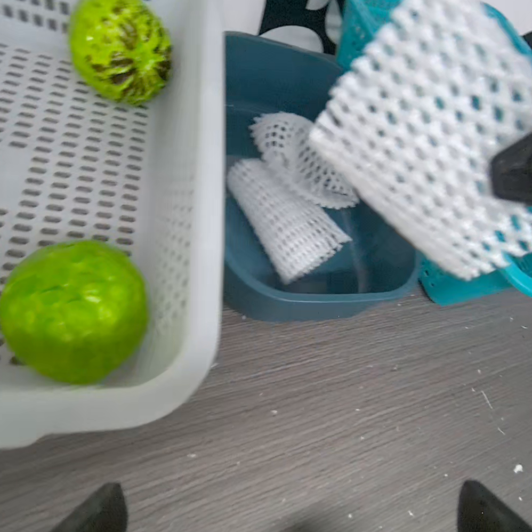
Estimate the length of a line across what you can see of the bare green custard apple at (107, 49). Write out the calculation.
True size: about 7.2 cm
Edges: (71, 49), (171, 49)
Apparent size = 171 - 71 = 100 px
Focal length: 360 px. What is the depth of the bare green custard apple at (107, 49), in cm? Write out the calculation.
Depth = focal length * true size / apparent size = 360 * 7.2 / 100 = 25.9 cm
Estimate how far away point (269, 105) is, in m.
0.362
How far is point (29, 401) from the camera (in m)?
0.123
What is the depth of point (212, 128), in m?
0.203
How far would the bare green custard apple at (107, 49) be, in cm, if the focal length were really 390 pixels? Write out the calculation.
Depth = focal length * true size / apparent size = 390 * 7.2 / 100 = 28.1 cm
